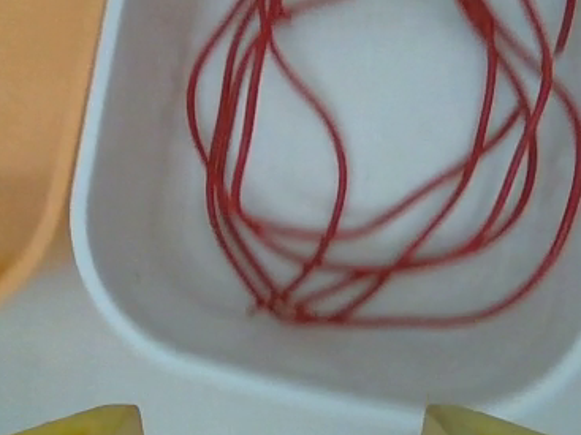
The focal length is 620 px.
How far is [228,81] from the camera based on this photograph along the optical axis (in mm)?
250

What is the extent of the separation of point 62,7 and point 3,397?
170 mm

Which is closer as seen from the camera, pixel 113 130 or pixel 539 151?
pixel 113 130

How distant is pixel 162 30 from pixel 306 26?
5.9 cm

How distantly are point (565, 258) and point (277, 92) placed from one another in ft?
0.403

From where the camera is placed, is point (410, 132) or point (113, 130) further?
point (410, 132)

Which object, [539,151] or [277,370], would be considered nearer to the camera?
[277,370]

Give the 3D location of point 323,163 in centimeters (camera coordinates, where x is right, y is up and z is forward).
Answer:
(1.3, 2.1, 24.8)

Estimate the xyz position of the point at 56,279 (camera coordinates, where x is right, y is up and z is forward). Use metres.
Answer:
(-0.100, -0.026, 0.262)

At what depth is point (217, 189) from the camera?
0.248m

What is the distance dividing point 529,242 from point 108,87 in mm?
162

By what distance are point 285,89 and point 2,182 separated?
0.128m

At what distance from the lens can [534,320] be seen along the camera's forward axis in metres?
0.207

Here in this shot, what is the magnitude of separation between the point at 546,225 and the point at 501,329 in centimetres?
4.3

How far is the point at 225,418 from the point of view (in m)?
0.254

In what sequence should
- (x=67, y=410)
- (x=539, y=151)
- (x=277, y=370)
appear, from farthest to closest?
(x=67, y=410) > (x=539, y=151) > (x=277, y=370)

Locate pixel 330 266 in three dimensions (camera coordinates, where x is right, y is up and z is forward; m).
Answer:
(0.015, -0.019, 0.245)

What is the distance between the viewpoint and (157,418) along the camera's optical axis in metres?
0.257

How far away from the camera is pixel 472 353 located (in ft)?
0.793

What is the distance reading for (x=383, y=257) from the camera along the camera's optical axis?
245 mm

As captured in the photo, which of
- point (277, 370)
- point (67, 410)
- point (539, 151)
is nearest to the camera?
point (277, 370)

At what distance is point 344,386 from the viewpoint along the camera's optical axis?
7.71 inches

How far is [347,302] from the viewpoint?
24.6 centimetres
